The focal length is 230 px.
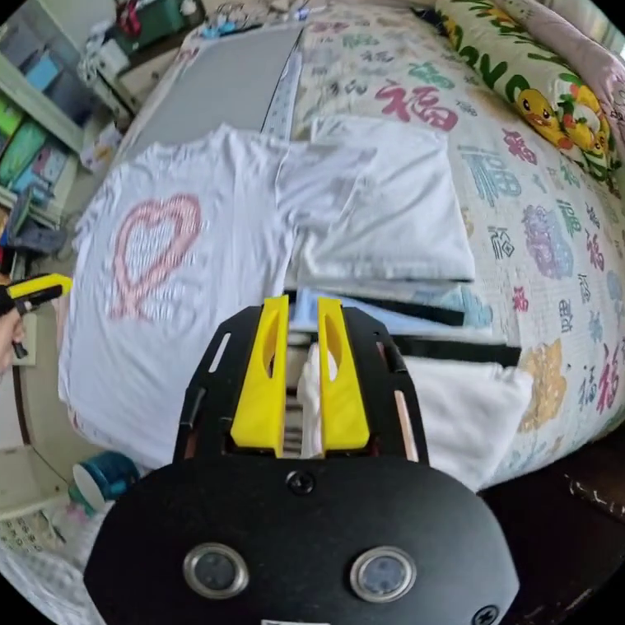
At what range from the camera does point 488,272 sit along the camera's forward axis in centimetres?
42.4

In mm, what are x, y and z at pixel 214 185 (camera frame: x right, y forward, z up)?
(-231, 477, 300)

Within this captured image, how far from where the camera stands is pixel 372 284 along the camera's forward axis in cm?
42.0

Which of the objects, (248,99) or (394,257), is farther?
(248,99)

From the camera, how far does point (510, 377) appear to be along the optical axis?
0.757ft

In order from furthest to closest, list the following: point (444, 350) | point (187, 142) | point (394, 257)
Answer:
point (187, 142)
point (394, 257)
point (444, 350)

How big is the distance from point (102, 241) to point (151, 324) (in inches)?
13.78

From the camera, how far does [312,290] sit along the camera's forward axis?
0.42 m

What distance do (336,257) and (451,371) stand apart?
266 millimetres

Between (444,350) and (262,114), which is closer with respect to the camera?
(444,350)

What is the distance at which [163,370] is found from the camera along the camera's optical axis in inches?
16.88

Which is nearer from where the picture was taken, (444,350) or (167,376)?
(444,350)

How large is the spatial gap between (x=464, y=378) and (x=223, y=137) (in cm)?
73.0

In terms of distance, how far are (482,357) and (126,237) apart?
800 mm

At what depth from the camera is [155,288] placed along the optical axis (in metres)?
0.46

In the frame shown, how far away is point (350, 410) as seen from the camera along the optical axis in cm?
6.8

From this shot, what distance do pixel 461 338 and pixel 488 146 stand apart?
0.63 metres

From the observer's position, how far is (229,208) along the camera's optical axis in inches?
18.30

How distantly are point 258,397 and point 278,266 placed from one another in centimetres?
38.5

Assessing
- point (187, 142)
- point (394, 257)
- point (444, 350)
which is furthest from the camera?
point (187, 142)

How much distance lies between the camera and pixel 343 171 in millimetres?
422

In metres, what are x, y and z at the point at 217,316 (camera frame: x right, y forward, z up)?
(-0.186, 0.436, -0.009)

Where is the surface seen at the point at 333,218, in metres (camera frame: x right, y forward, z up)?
(0.042, 0.424, 0.179)
